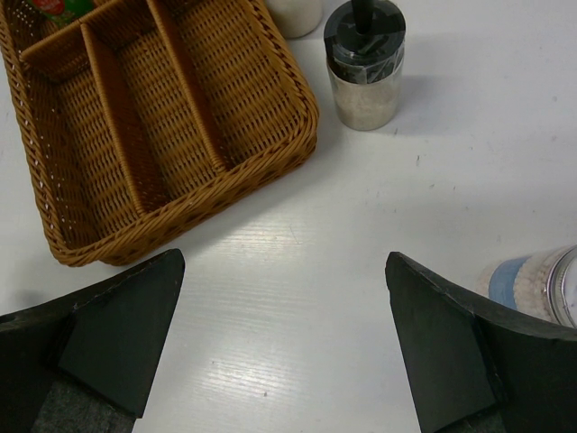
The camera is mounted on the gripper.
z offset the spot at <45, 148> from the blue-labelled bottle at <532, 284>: 18.5cm
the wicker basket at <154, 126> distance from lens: 40.8cm
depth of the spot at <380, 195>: 34.6cm
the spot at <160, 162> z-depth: 39.7cm
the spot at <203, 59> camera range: 41.4cm
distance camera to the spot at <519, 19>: 35.1cm
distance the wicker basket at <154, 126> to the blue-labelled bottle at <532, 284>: 39.0cm
